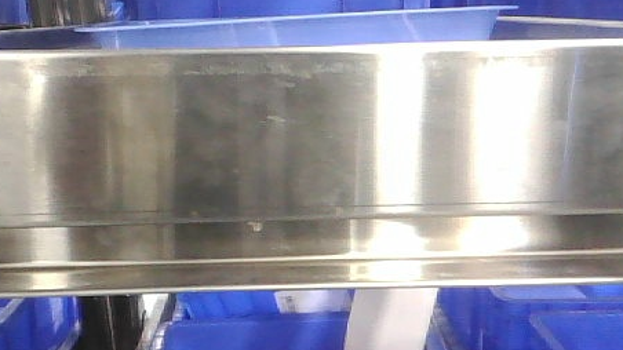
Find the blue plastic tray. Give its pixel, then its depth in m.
(450, 21), 0.501 m
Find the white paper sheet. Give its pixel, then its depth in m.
(387, 330), 0.849 m
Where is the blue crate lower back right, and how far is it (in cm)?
(496, 318), 100.4 cm
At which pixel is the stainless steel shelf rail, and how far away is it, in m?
(363, 164), 0.269 m
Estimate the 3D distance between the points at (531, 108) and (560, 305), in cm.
77.2
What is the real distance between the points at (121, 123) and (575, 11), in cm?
60.4
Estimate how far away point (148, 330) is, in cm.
121.5
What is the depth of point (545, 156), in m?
0.270
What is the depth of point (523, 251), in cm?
31.3
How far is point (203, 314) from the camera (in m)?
0.925
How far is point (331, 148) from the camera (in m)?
0.267
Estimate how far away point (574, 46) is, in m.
0.259
